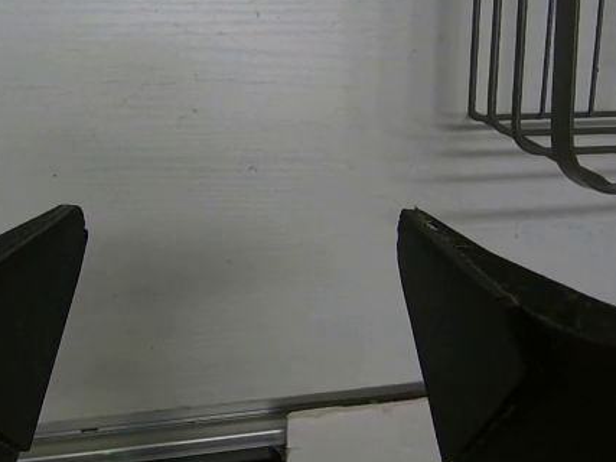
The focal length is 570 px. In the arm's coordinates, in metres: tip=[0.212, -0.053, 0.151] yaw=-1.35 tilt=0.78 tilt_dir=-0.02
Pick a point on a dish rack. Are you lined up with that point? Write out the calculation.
Dish rack: pixel (600, 41)
Where the gripper would land if it went straight down: (185, 155)
Error right in the picture ≈ 0.238 m
Error up in the picture ≈ 0.059 m
Picture right, in the arm's axes = (cos(yaw), sin(yaw)) = (cos(-1.35), sin(-1.35)) = (0.219, -0.976)
Picture up, in the arm's axes = (-sin(yaw), cos(yaw)) = (0.976, 0.219)
Move = error right · picture right + error up · picture up = 0.238 · (0.219, -0.976) + 0.059 · (0.976, 0.219) = (0.110, -0.219) m
New position = tip + move = (0.212, -0.053) + (0.110, -0.219) = (0.322, -0.272) m
Distance to move = √(0.110² + (-0.219)²) = 0.245 m
Lined up (within 0.02 m)? 0.245 ≥ 0.02, so no
